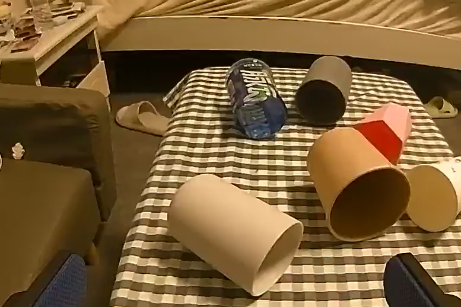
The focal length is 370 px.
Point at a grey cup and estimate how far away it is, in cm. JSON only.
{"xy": [325, 90], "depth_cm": 46.7}
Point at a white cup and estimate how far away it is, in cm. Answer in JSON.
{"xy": [236, 232], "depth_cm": 26.8}
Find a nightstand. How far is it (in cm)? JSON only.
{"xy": [34, 42], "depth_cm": 90.8}
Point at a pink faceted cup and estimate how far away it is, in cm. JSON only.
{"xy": [387, 128], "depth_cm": 37.8}
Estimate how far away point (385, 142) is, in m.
0.38
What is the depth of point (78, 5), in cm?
112.4
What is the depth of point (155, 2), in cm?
128.0
